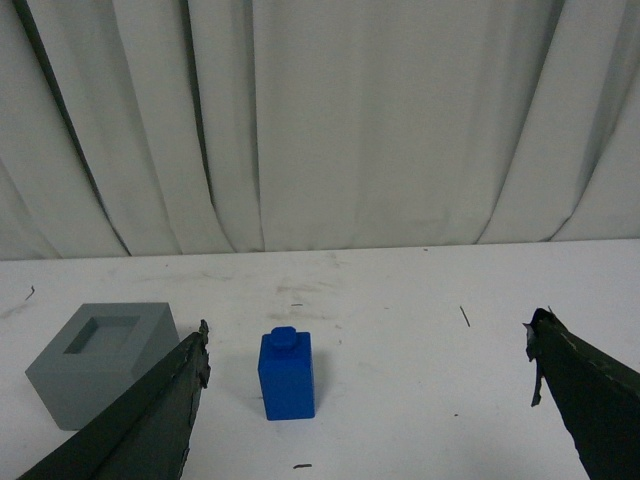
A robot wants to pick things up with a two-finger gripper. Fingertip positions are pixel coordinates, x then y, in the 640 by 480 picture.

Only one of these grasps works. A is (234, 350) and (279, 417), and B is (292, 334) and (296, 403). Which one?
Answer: B

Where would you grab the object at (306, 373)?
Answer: [[252, 368], [320, 365]]

